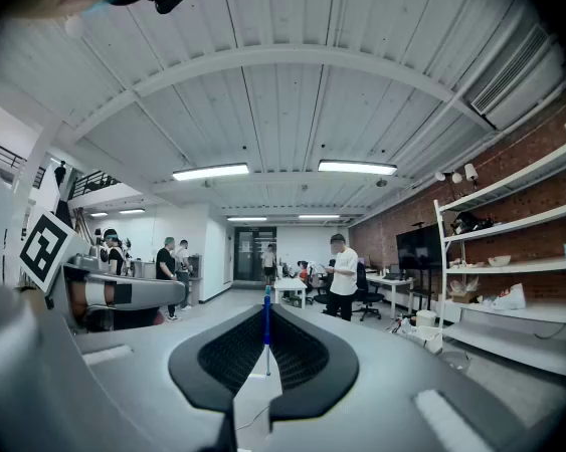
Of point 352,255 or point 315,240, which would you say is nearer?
point 352,255

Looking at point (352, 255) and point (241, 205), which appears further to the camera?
point (241, 205)

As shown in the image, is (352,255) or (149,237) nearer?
(352,255)

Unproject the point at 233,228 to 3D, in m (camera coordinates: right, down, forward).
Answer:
(-1.888, 0.089, 5.627)

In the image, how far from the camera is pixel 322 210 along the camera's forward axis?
179.84 inches

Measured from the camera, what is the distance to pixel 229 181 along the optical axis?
104.78 inches

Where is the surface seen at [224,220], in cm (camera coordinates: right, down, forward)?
(-202.6, -20.4, 504.9)

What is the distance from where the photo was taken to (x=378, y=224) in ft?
13.004

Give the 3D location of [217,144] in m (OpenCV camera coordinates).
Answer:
(-0.902, -1.167, 1.890)

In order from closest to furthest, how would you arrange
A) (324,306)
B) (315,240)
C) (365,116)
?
1. (365,116)
2. (324,306)
3. (315,240)

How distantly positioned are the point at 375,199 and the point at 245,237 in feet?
14.641

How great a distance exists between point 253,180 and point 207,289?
10.236 feet

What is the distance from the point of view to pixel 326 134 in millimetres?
1802

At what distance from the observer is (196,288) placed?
330.4cm

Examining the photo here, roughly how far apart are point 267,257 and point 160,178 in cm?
374.9

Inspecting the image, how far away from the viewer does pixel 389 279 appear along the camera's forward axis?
2.775 metres

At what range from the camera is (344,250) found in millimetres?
2074

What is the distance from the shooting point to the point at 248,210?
4583mm

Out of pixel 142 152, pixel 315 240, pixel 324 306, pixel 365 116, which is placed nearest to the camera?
pixel 365 116

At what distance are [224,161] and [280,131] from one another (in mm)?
1083

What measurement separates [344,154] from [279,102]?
50.36 inches

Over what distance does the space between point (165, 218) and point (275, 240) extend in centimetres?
369.7

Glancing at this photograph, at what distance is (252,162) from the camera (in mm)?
2380
